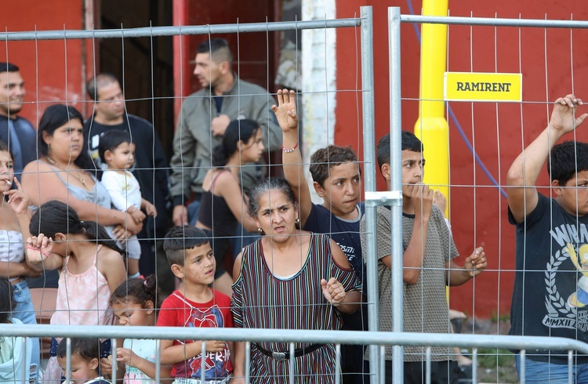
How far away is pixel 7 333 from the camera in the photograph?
5.85m

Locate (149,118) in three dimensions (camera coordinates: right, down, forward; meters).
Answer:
(-1.82, -0.92, 20.75)

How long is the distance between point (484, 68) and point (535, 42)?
431 mm

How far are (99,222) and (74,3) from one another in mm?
4430

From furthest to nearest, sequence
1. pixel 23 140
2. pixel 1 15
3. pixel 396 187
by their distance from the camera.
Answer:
pixel 1 15
pixel 23 140
pixel 396 187

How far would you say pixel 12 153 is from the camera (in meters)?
11.4

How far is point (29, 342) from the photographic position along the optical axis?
805 cm

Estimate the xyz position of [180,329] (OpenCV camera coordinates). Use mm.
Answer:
(-401, 487, 5840)

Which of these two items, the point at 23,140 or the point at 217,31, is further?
the point at 23,140

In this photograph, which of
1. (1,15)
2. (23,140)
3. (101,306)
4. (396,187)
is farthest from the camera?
(1,15)

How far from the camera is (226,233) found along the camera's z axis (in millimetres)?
10703

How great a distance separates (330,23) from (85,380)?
2177 mm

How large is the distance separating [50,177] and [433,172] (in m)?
2.25

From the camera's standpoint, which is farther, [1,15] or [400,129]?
[1,15]

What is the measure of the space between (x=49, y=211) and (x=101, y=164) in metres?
2.65

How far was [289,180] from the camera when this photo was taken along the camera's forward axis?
8.09 metres

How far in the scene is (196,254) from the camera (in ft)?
27.2

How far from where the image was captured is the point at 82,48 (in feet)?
46.1

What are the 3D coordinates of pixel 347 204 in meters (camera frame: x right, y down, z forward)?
(0.28, 0.07, 8.52)

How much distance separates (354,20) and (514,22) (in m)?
0.70

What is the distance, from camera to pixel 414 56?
512 inches

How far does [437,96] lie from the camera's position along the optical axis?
9687mm

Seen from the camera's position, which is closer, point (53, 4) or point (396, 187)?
point (396, 187)
